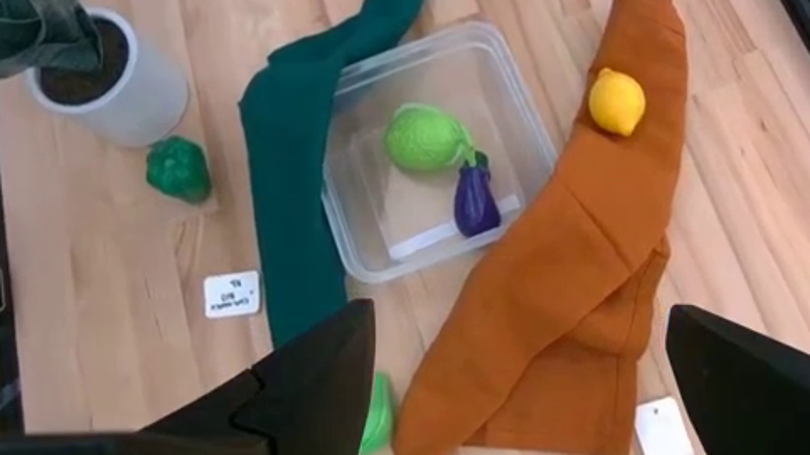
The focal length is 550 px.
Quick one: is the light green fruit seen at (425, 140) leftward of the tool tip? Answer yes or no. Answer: yes
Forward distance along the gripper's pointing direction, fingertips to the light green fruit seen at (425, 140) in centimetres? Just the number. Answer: 33.1
